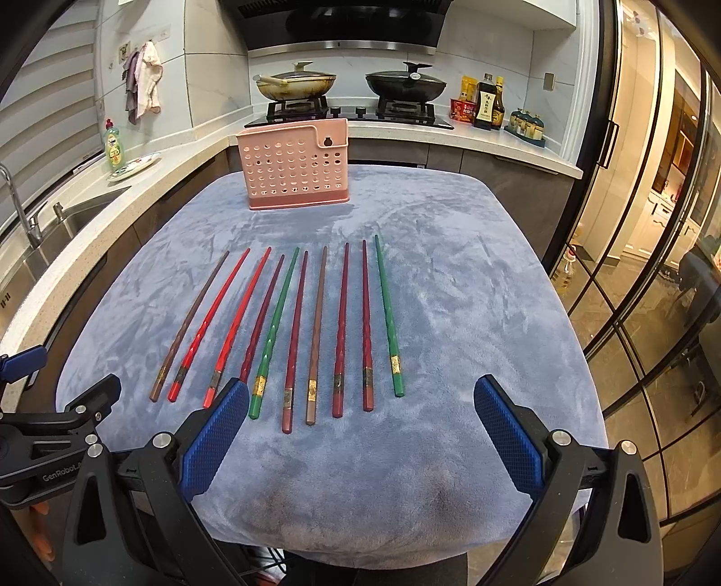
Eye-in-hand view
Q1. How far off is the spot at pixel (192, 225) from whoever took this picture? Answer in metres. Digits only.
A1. 0.436

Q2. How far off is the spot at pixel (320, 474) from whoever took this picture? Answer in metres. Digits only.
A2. 0.179

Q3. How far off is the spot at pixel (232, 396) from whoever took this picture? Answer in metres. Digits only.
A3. 0.095

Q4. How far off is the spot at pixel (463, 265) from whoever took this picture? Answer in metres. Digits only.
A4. 0.347

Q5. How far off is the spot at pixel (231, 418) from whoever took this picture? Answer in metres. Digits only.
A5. 0.093

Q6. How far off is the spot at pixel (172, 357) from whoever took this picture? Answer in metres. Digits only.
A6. 0.243

